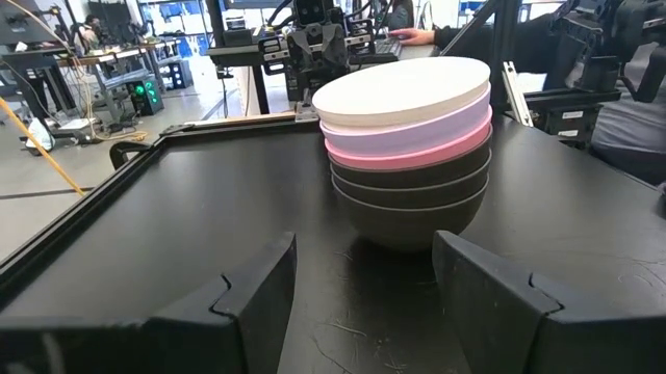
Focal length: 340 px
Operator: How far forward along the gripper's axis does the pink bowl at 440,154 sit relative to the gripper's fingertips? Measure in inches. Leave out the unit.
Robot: 5.9
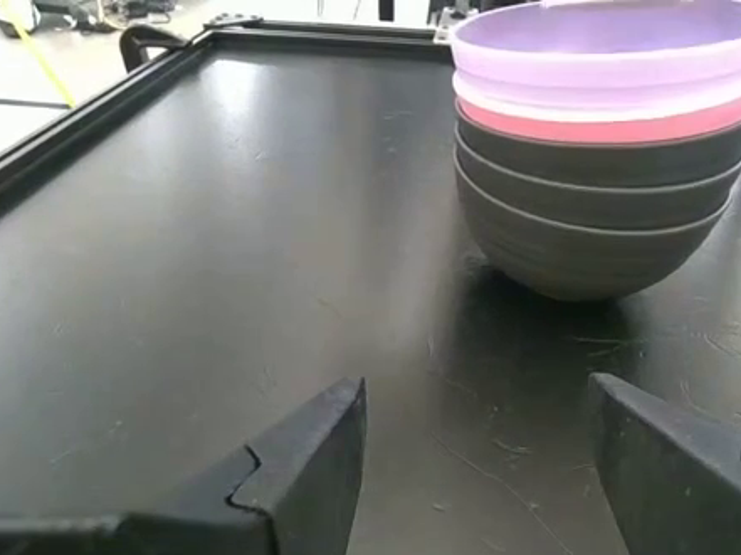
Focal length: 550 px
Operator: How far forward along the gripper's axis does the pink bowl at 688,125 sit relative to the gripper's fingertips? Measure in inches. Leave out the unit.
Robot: 5.7
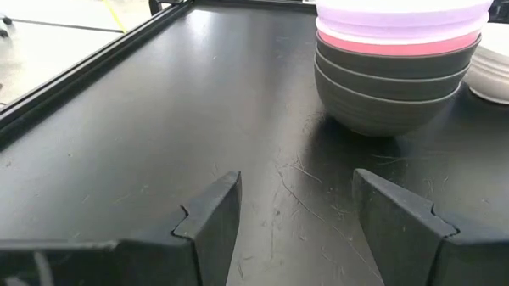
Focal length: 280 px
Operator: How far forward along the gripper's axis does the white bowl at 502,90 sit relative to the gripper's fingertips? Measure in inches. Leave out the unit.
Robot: 9.1
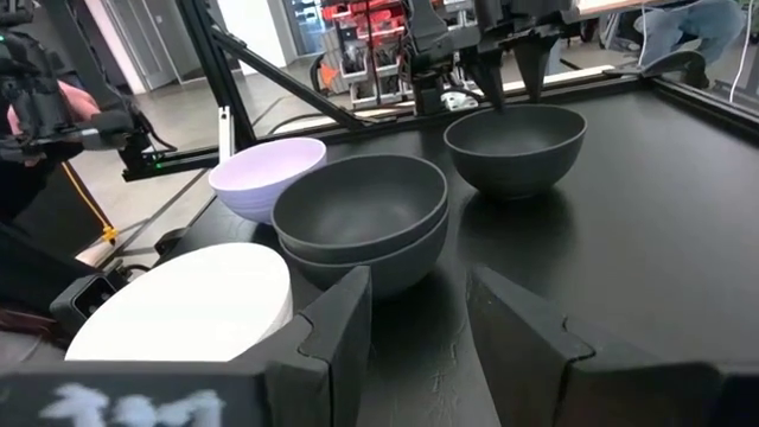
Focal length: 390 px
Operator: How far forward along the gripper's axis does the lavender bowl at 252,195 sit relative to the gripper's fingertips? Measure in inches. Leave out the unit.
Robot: 12.1
